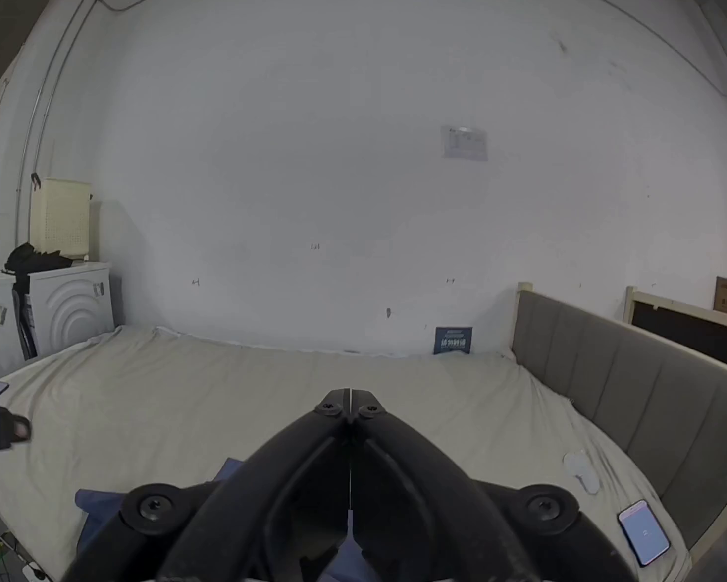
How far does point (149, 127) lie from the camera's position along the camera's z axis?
1.16 m

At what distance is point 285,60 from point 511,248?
146.3 cm

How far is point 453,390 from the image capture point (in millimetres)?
876

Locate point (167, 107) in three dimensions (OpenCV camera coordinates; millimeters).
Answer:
(-1143, -1059, 1137)

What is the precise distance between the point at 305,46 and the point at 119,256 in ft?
5.37

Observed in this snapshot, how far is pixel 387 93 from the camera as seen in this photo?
1096 mm

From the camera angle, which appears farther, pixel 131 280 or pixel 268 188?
pixel 131 280

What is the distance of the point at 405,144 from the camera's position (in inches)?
44.68

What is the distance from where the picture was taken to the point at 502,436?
0.60 meters

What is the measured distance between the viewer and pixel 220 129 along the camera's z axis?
1.16 m

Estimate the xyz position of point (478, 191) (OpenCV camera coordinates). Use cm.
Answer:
(52.1, -44.1, 115.2)

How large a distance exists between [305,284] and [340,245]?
0.24m

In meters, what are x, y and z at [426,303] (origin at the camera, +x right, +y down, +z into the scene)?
(0.283, 0.056, 1.245)

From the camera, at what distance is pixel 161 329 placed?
118.9cm

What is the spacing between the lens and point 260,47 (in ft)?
3.51

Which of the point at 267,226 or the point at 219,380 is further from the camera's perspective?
the point at 267,226

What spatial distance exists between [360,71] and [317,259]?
0.94m

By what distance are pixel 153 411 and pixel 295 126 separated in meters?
1.27

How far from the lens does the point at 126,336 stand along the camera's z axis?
1025mm

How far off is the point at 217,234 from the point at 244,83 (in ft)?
2.69
